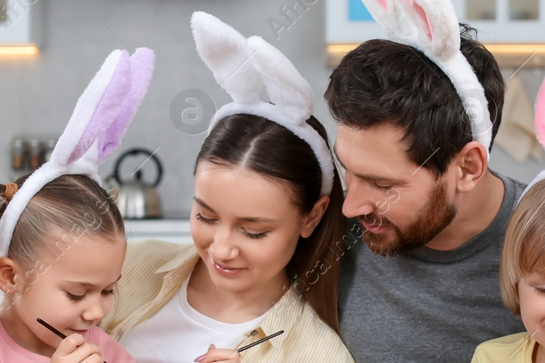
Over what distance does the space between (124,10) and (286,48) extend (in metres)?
0.63

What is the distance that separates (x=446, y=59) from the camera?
1750 mm

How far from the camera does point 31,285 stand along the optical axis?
1.64m

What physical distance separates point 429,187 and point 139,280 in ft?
1.88

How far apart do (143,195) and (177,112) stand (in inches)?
21.8

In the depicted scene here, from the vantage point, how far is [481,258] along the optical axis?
1.82 m

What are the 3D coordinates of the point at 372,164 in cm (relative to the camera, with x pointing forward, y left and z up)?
(171, -16, 3)

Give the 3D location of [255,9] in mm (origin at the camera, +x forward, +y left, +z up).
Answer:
(4018, 62, 646)

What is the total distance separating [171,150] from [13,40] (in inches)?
27.0

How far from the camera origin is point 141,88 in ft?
5.86

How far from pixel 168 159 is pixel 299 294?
221 centimetres

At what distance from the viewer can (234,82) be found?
1820 mm

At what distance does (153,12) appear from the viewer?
4043mm

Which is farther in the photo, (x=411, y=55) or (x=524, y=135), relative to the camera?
(x=524, y=135)

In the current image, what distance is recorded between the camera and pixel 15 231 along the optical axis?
5.55 feet

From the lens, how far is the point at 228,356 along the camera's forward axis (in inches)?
58.9

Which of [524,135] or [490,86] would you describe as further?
[524,135]

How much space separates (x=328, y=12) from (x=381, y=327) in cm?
206

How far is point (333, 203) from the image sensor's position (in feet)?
6.12

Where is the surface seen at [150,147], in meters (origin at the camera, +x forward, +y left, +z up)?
(4.05, 0.46, 0.13)
